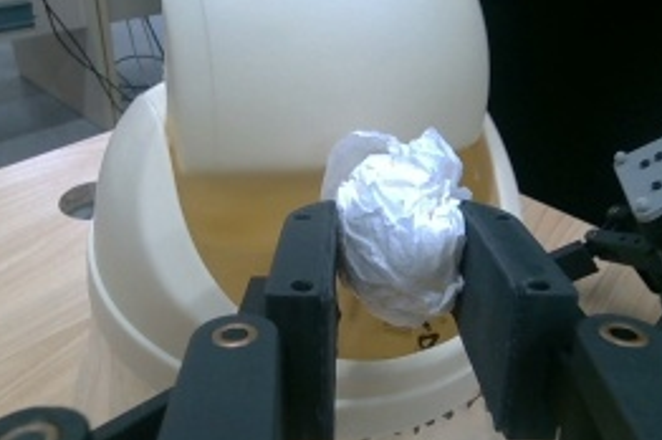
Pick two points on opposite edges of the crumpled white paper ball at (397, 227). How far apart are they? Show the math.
True size ≈ 3.9 cm
Edges: (394, 134), (402, 326)
Size in pixels = √((402 - 394)² + (326 - 134)²) = 192 px
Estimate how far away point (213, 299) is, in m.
0.12
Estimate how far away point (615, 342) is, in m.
0.07
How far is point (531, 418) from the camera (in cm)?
7.9
